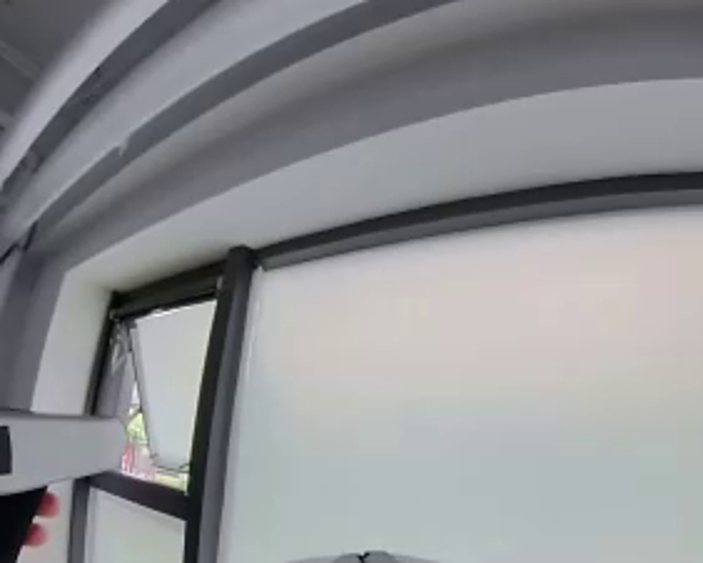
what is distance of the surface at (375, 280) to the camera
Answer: 1.112 meters.
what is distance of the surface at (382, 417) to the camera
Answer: 0.909 meters.
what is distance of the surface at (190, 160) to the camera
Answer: 1.270 meters.
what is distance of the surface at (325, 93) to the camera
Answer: 1.023 meters.
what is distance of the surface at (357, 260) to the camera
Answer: 1.177 meters.
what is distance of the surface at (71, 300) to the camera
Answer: 1.580 meters.
